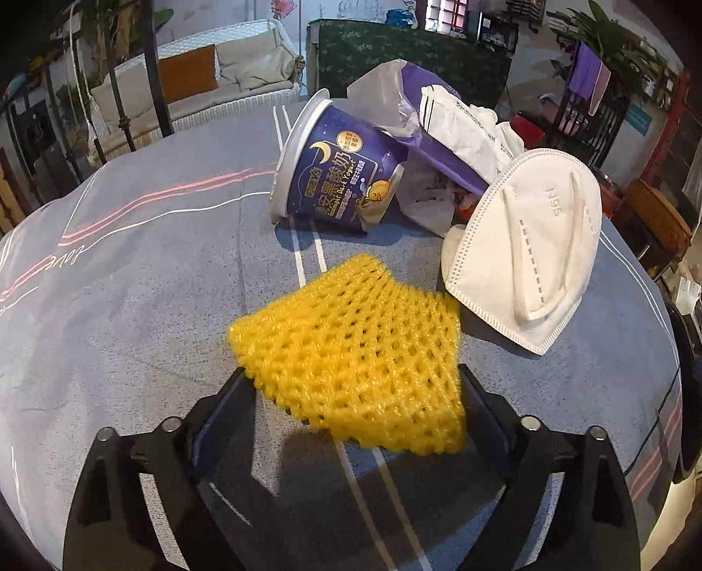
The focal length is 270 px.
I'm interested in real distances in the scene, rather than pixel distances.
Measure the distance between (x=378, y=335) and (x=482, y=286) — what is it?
0.054 m

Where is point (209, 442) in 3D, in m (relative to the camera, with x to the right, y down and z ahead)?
(-0.046, 0.047, 0.068)

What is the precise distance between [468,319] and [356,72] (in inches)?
87.67

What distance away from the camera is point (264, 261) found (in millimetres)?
154

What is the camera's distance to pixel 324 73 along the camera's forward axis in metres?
1.510

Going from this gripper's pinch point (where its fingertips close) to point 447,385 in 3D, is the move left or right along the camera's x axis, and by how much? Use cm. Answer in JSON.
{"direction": "right", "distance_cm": 3.7}

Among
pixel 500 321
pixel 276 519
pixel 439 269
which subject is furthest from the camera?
pixel 439 269

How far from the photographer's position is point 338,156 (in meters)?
0.125

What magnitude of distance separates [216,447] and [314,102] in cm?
16.6

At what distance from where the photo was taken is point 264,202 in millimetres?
186

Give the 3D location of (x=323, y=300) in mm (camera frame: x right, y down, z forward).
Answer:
(-13, 2, 118)

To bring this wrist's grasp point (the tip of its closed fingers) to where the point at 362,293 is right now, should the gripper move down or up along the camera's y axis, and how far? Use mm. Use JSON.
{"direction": "up", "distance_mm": 36}

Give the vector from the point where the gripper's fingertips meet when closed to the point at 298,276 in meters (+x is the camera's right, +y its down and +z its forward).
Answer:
(-0.030, -0.046, 0.019)

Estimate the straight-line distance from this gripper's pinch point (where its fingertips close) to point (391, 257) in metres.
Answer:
0.069

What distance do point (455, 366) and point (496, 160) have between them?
145 mm

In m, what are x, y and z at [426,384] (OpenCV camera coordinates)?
(0.028, 0.033, 0.095)

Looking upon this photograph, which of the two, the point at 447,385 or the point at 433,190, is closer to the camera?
the point at 447,385

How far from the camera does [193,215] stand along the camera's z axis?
177 mm

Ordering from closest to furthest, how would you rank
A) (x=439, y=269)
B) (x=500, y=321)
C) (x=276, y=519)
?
(x=276, y=519) → (x=500, y=321) → (x=439, y=269)

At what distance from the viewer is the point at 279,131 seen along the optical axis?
0.262 metres

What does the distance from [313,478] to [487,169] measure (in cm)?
19.5

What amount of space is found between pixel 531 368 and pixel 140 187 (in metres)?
0.369

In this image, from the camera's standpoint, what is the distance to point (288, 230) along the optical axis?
16.9 centimetres

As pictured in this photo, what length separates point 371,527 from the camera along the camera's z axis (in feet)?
0.255

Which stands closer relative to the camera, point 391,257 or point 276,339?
point 276,339

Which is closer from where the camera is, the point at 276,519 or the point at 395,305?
the point at 276,519

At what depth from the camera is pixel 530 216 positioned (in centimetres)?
11.0
